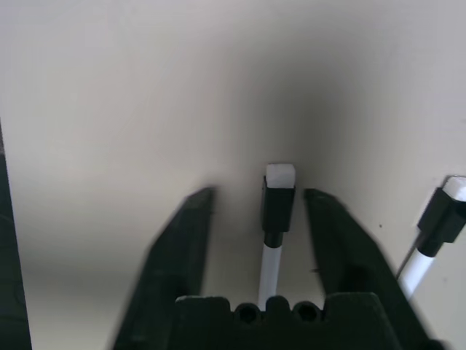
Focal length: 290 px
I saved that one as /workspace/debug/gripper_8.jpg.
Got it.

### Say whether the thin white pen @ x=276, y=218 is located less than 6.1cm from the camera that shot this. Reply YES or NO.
NO

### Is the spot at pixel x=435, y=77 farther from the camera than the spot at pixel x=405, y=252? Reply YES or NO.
NO

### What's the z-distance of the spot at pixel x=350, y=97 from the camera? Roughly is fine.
11cm

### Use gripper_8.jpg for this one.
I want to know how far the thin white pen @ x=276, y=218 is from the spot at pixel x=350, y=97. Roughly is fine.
6cm

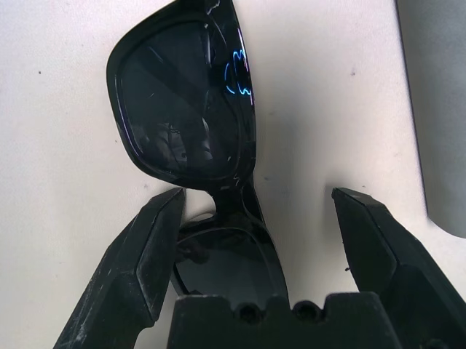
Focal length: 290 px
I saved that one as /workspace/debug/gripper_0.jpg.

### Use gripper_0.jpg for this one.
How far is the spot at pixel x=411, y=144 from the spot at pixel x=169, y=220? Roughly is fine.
12cm

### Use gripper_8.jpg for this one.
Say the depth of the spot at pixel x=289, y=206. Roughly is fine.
13cm

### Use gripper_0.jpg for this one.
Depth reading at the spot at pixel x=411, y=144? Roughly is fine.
14cm

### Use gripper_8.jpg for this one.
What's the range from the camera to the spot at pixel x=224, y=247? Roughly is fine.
15cm

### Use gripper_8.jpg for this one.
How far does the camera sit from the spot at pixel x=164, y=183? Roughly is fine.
13cm

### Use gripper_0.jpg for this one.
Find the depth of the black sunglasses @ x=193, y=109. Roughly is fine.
11cm

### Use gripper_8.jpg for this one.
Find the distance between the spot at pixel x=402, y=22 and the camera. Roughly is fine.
10cm

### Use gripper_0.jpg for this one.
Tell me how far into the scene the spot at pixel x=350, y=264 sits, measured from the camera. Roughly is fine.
11cm

